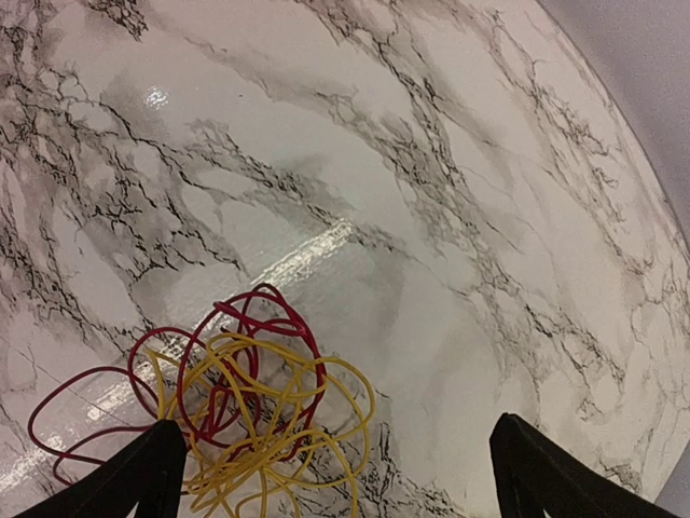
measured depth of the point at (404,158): 19.5 cm.
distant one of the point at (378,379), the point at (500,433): The point at (378,379).
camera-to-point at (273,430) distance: 16.0 cm.
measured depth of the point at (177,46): 17.7 cm.
